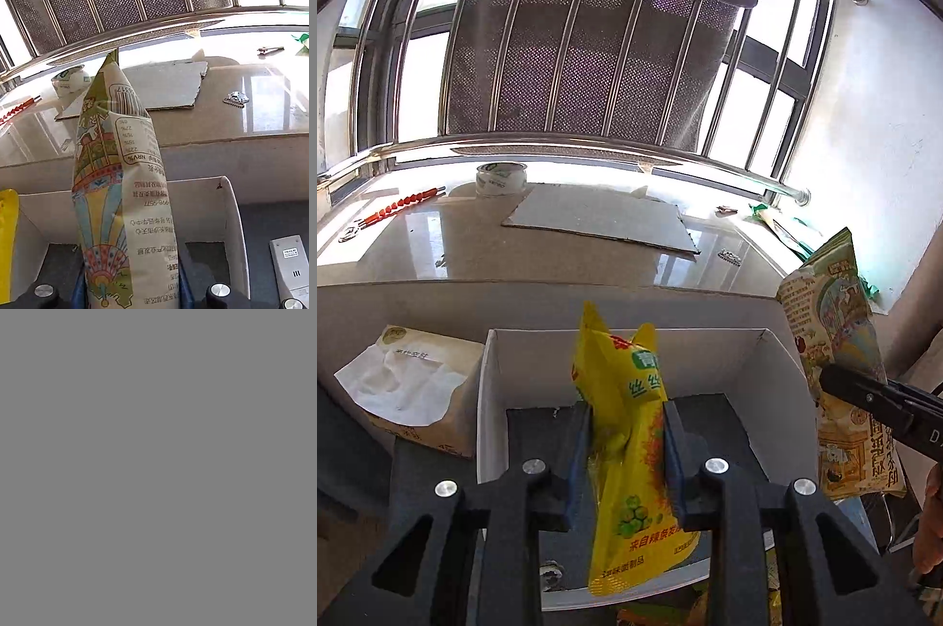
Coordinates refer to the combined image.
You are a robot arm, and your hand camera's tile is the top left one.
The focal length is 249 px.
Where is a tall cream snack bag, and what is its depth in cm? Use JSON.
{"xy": [130, 224], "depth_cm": 9.4}
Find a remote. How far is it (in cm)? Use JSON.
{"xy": [296, 272], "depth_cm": 22.5}
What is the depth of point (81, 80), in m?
0.563
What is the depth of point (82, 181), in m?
0.109
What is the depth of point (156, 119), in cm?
35.4
